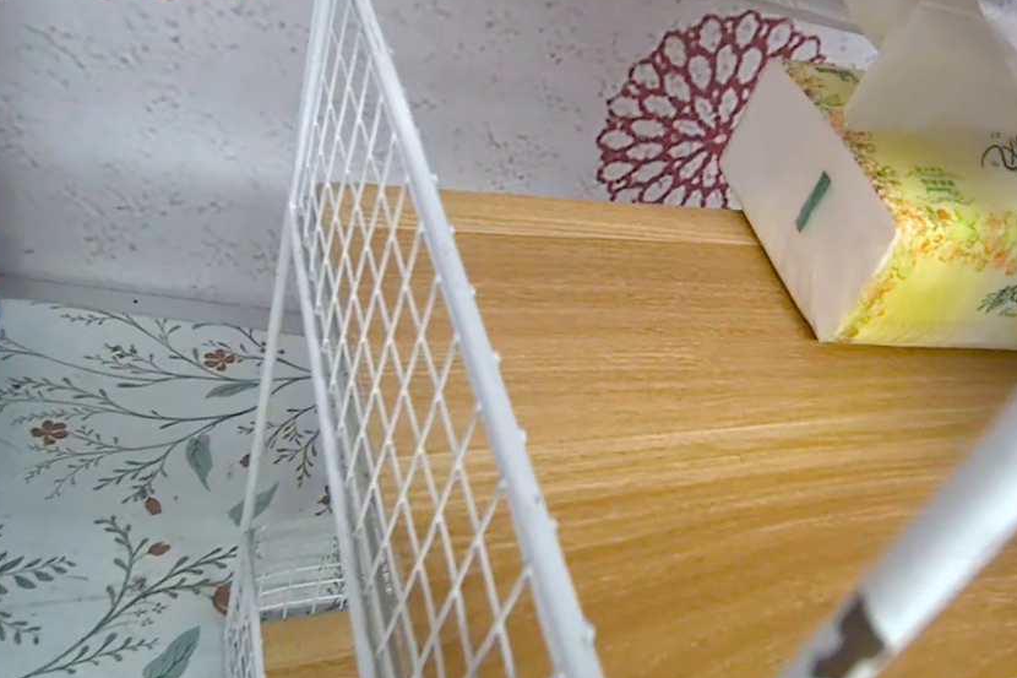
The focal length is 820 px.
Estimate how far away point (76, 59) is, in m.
0.421
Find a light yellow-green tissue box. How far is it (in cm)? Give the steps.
Location: (929, 238)
Edges: (883, 343), (956, 130)
Apparent size = √((956 − 883)² + (343 − 130)²) = 225 px
Physical size ≈ 6.9 cm
Distance from the camera = focal length × physical size ÷ apparent size = 820 × 6.9 ÷ 225 = 25.1 cm
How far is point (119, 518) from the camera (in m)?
0.399
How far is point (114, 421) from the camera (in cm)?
43.3
